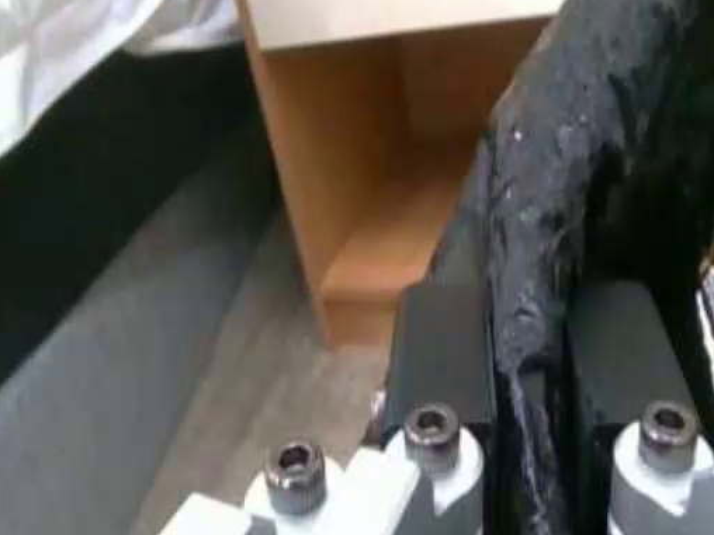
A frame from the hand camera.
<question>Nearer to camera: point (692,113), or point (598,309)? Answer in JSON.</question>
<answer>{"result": "point (598,309)"}</answer>
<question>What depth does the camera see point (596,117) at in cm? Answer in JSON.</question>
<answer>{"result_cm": 11.5}</answer>
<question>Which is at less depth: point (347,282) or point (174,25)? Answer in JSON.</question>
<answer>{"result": "point (174,25)"}</answer>
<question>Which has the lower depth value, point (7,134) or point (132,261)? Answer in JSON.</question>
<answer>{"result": "point (7,134)"}</answer>
